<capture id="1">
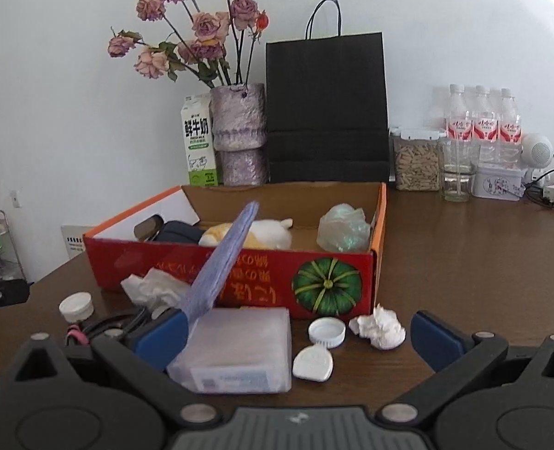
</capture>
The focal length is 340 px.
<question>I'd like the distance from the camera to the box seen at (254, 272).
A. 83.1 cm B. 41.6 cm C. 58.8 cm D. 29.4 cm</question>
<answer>D.</answer>
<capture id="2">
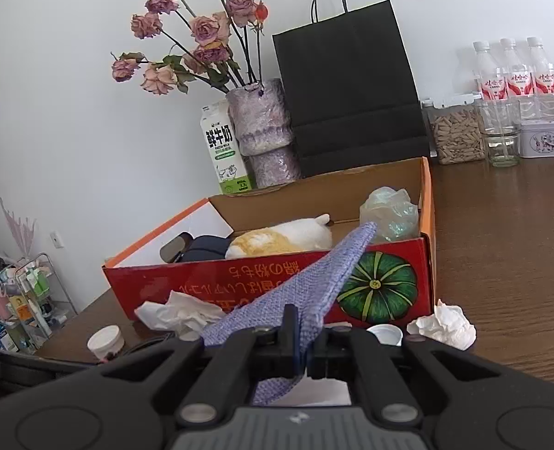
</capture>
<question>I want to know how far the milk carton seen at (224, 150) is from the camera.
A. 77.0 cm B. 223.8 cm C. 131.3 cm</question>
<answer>A.</answer>
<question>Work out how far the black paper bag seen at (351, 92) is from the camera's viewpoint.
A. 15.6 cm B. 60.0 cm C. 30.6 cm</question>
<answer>B.</answer>
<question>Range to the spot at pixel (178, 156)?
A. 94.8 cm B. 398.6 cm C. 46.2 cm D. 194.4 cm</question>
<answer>A.</answer>
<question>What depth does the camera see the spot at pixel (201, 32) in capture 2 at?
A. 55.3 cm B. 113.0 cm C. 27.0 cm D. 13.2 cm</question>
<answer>A.</answer>
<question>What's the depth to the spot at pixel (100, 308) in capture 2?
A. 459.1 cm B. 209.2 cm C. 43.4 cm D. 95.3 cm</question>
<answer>C.</answer>
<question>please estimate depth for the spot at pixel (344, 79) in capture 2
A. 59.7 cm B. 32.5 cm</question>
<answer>A.</answer>
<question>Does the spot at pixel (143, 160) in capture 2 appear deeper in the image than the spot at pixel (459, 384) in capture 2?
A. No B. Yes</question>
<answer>B.</answer>
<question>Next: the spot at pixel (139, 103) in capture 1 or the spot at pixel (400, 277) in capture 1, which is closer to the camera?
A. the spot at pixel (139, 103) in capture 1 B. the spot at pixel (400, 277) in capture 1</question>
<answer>B.</answer>
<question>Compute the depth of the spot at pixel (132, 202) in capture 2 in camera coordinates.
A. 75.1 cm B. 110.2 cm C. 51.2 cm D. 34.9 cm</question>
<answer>B.</answer>
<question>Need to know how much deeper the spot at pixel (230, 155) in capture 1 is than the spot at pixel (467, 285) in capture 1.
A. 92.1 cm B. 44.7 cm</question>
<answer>B.</answer>
